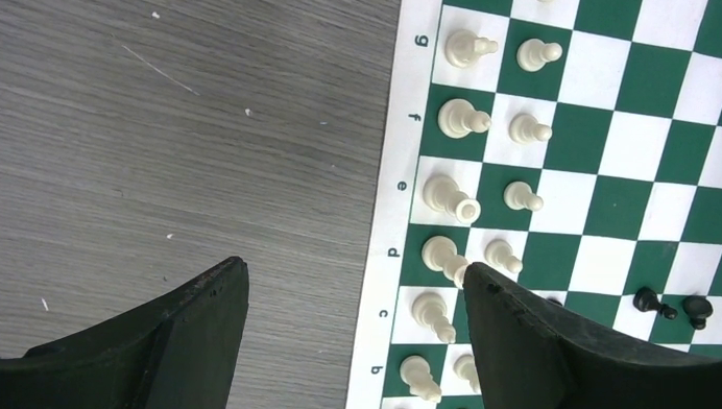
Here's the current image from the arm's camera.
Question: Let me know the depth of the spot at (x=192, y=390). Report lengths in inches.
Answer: 3.9

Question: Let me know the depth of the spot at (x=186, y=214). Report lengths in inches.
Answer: 8.8

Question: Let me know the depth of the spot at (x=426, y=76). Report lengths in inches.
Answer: 9.0

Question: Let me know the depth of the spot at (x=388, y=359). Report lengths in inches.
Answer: 10.5

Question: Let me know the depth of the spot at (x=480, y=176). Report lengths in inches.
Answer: 9.8

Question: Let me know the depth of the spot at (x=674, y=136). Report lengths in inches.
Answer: 10.4

